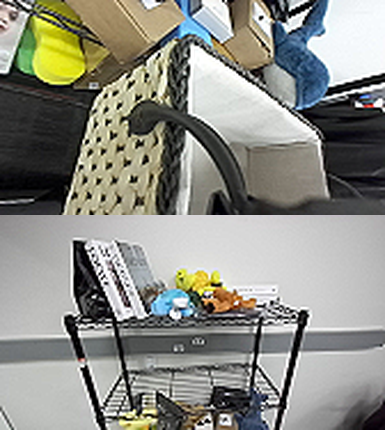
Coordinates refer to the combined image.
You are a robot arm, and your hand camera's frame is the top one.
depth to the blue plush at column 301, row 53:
51.8cm
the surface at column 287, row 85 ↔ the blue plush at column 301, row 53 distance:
9.3cm
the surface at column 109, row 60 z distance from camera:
52.0cm
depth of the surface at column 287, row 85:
50.7cm
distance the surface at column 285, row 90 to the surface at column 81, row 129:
77.7cm
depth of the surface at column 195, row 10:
42.5cm
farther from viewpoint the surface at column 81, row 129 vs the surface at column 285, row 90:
the surface at column 81, row 129
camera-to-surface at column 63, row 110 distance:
81.5cm
